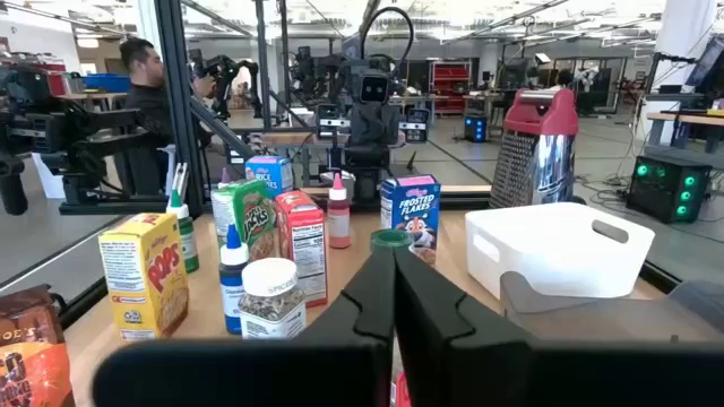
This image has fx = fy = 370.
How should the gripper move laterally to line up with the blue-capped bottle at pixel <234, 250>: to the right or to the left?
Answer:
left
Which is it in the photo: is the brown packet at pixel <34, 354> up or down from the blue-capped bottle at pixel <234, 250>?
Answer:
down
To reach where the blue-capped bottle at pixel <234, 250> sits, must the brown packet at pixel <34, 354> move closer to the camera or farther from the camera?
Answer:
farther
When the red box at pixel <300, 215> is moved to the brown packet at pixel <34, 354>, is the motion up or down in the image?
Answer:
down
